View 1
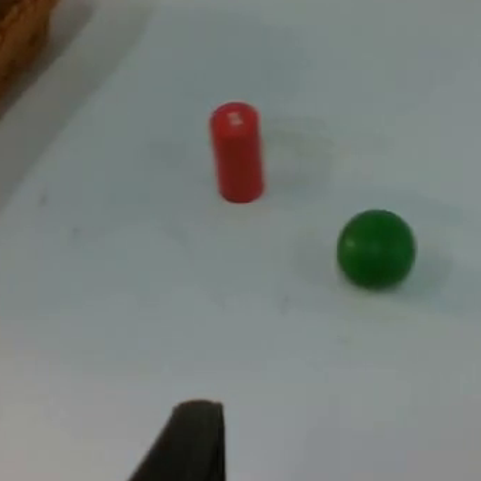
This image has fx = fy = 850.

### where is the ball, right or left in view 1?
right

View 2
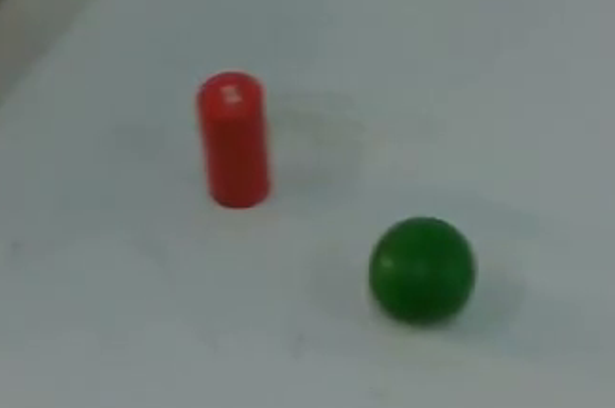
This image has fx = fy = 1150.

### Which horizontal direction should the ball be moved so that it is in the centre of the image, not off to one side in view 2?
left

